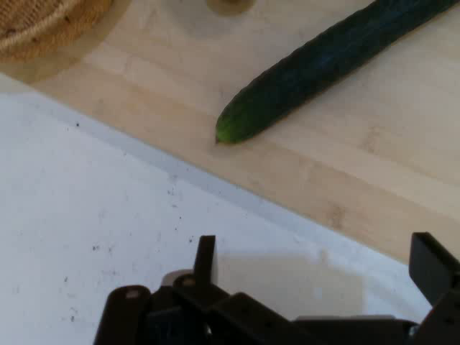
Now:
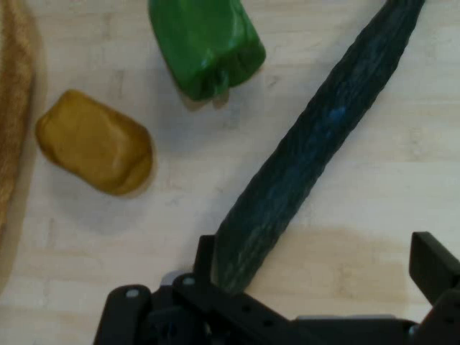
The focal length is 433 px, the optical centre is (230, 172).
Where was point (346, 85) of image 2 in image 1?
out of view
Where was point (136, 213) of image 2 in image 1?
[224, 29]
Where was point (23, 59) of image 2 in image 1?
out of view
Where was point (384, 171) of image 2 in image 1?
[443, 65]
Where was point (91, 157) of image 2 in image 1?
out of view
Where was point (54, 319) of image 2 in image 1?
[125, 89]
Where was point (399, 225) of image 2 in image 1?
[436, 110]
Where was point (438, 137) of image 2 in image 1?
out of view
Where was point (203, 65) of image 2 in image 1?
out of view
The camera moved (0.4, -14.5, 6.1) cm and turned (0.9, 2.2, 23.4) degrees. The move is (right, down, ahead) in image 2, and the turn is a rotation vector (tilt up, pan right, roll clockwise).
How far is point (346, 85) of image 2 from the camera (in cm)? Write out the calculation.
Match in image 1: out of view, so can't triangulate
Depth by eye ≈ 28.6 cm
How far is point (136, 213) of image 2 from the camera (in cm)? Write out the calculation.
Match in image 1: (224, 29)
Lens distortion: small
With the camera's turn undone = (224, 29) rotated by (-0.9, -2.2, -23.4) degrees = (153, 53)
Disparity in y = 53 − 213 = -160 px
Pixels from centre = 53 − 172 = -119 px
Depth = (focal length × move down − pixels from centre × move ahead) / disparity = (433 × (-14.5) − (-119) × 6.1) / (-160) = (-6278.5 − (-725.9)) / (-160) = -5552.6 / (-160) = 34.7 cm
